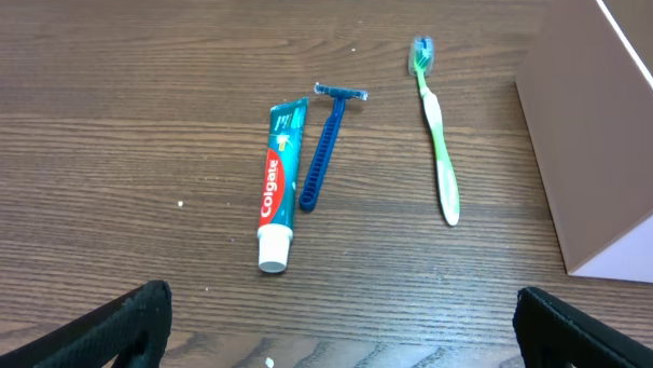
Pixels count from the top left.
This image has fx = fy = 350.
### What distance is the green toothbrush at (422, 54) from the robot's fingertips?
0.26 m.

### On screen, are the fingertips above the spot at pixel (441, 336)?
Yes.

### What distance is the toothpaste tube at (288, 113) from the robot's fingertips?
0.20 m.

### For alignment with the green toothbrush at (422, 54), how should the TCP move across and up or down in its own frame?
0.07 m right; 0.03 m up.

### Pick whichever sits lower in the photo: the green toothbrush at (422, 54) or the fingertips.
The fingertips.

